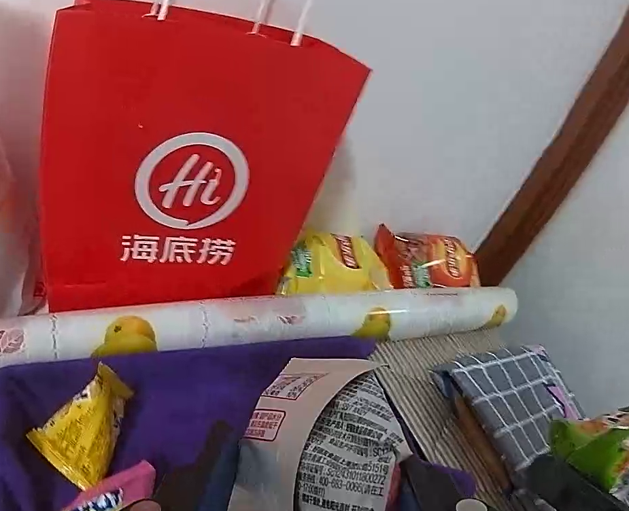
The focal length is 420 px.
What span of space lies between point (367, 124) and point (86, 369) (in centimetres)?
37.9

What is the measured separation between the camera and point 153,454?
26.4 centimetres

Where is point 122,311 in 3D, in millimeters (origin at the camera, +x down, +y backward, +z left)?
(39, -291, 145)

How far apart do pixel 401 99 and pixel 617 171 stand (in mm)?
394

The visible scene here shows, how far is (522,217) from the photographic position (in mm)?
661

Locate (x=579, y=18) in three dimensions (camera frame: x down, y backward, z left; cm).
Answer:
(-35.8, -43.6, -36.9)

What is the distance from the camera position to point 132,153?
10.17 inches

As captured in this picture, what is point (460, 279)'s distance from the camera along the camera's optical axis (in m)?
0.594

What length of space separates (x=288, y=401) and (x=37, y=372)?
242mm

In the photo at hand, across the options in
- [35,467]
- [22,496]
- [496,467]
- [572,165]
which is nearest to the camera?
[22,496]

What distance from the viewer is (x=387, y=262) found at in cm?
55.9

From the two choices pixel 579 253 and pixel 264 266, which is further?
pixel 579 253

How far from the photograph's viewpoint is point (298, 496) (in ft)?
0.289

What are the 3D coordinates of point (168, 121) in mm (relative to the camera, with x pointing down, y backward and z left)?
(-91, -255, 94)

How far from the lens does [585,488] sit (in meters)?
0.114

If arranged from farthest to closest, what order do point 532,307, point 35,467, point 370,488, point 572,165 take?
point 532,307 > point 572,165 > point 35,467 > point 370,488

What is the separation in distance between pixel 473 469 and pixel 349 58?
394 millimetres

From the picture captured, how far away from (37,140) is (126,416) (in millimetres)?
251

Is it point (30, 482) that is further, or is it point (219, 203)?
point (219, 203)

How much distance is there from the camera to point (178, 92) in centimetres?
24.5

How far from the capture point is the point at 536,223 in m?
0.660

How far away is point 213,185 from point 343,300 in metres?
0.176

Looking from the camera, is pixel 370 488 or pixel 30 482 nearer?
pixel 370 488
